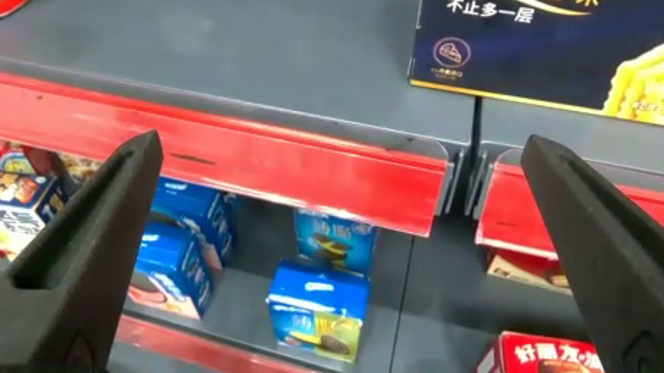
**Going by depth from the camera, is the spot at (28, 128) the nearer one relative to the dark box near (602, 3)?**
nope

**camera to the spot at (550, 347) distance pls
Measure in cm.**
47.6

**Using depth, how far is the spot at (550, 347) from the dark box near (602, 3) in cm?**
38.3

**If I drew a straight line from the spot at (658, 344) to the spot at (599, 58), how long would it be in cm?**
16.5

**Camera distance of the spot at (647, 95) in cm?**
21.4

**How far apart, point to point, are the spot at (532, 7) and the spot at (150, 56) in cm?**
19.7

